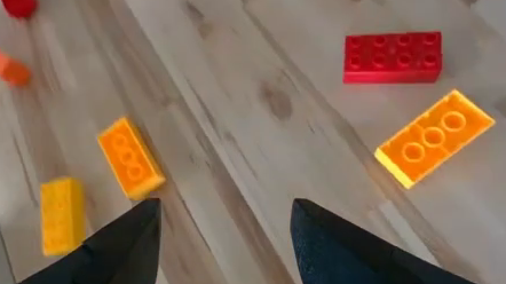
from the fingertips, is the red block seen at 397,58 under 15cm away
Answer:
no
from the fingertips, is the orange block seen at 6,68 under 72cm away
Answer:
yes
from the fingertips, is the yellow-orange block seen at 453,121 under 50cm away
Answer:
yes
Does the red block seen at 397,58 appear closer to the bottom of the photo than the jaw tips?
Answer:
no
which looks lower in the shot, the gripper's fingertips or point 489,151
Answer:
the gripper's fingertips
